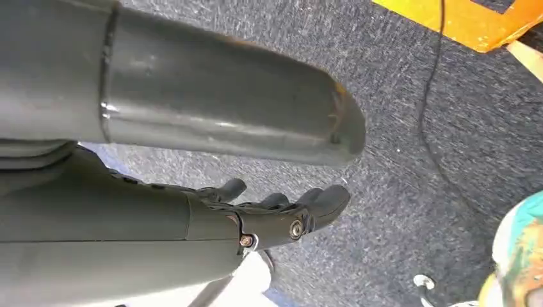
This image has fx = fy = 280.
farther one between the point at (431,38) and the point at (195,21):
the point at (195,21)
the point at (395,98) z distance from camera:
22.7 inches
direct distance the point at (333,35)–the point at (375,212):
17.7 inches
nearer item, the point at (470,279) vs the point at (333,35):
the point at (333,35)
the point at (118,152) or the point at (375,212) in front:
the point at (375,212)
